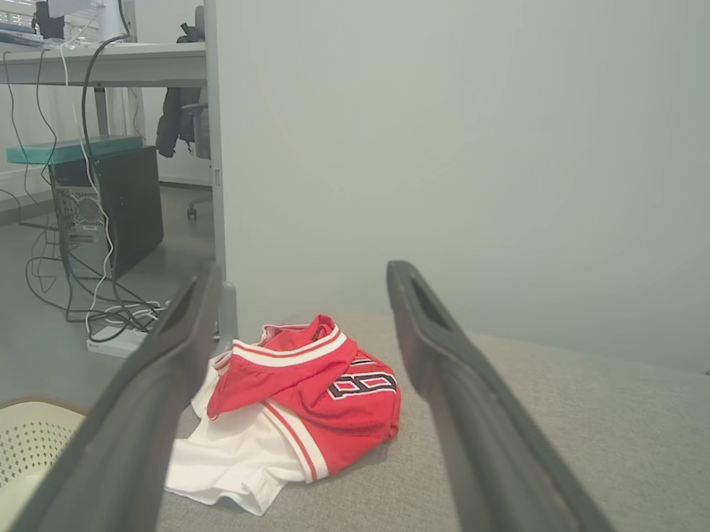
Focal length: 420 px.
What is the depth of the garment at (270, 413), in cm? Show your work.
Real size ≈ 12.8 cm
Edges: (233, 344), (308, 482)
Apparent size = √((308 − 233)² + (482 − 344)²) = 157 px
Distance from the camera = focal length × real size ÷ apparent size = 420 × 12.8 ÷ 157 = 34.2 cm
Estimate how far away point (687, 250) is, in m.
0.655
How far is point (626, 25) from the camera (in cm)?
60.9
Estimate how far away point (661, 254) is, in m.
0.670
